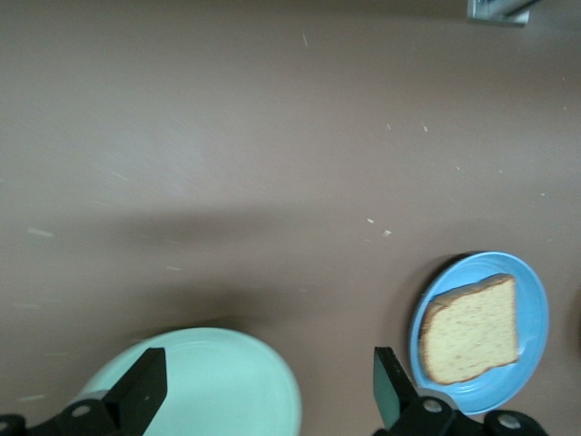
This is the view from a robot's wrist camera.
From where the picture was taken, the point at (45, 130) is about 0.265 metres away.
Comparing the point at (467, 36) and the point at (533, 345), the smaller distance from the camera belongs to the point at (467, 36).
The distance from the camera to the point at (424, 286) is 0.407 metres.
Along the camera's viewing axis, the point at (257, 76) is 0.314 metres out.
